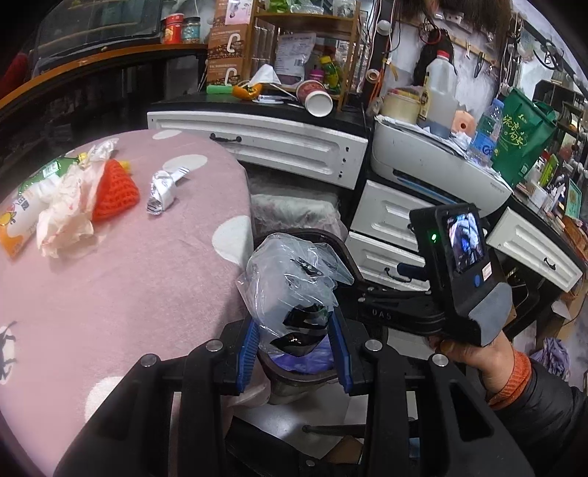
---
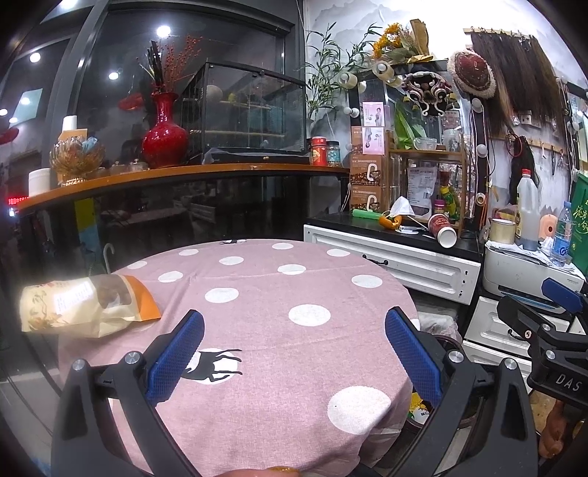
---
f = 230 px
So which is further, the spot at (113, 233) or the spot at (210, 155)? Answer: The spot at (113, 233).
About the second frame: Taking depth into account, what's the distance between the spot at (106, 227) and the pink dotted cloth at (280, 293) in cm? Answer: ~164.8 centimeters.
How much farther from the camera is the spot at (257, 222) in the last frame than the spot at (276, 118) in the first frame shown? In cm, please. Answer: 117.4 centimeters.
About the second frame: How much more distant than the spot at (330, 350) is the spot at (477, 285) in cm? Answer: ~26.8 centimeters.
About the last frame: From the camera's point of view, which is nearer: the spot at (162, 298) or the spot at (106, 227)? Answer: The spot at (162, 298).
